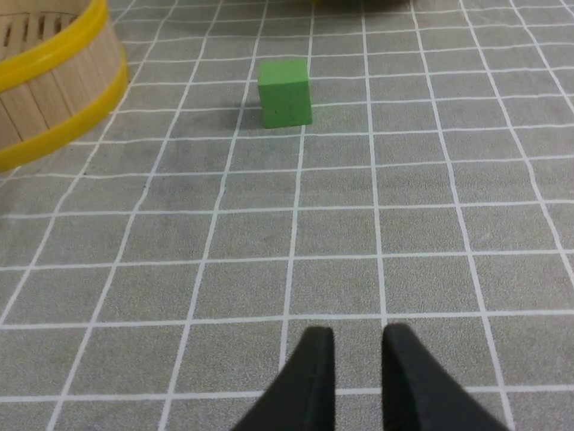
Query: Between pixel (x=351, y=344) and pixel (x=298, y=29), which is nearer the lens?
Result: The nearer one is pixel (x=351, y=344).
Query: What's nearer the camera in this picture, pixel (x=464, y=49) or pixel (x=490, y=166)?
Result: Pixel (x=490, y=166), I think.
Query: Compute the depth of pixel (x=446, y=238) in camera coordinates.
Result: That's 0.299 meters.
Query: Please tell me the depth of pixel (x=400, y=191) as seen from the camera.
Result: 0.333 meters or so.
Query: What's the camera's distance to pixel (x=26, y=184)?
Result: Somewhere near 0.379 meters.
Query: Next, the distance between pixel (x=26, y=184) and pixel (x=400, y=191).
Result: Looks like 0.247 meters.
